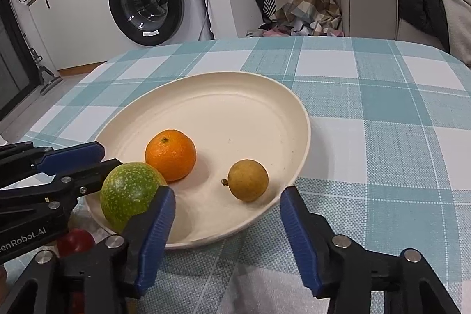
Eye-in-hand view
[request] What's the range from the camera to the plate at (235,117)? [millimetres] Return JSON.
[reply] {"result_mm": 242}
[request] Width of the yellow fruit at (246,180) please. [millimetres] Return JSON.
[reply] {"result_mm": 26}
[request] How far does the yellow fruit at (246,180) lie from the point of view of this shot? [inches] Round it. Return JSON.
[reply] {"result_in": 6}
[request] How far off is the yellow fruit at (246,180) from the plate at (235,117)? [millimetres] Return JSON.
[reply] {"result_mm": 99}
